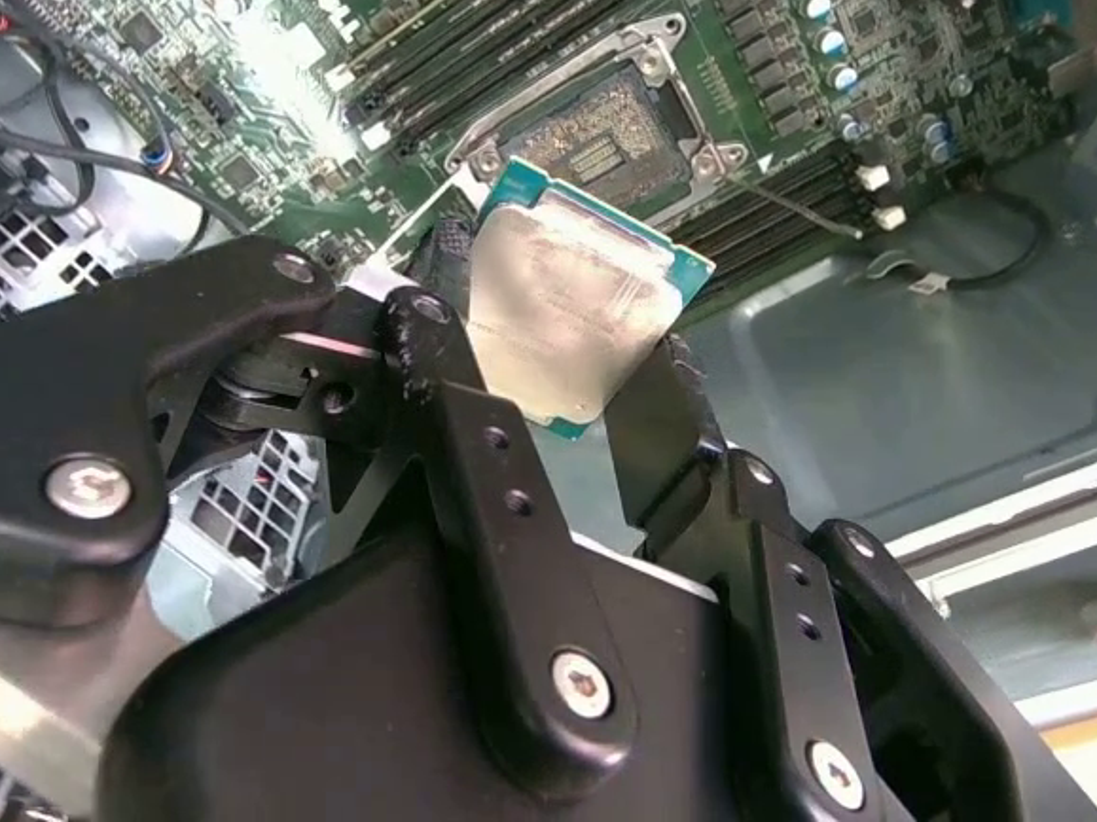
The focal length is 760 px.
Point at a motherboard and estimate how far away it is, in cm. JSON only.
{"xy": [711, 69], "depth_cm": 27.4}
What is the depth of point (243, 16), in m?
0.265
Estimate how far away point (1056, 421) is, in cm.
21.3
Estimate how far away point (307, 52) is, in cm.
27.2
